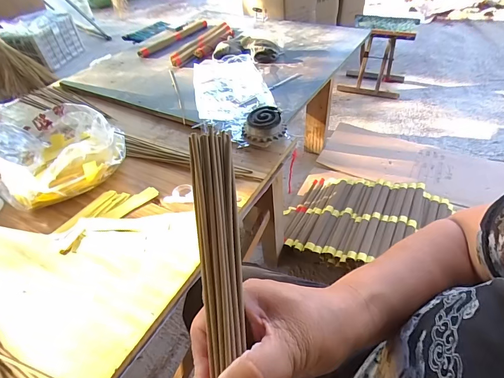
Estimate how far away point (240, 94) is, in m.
0.723
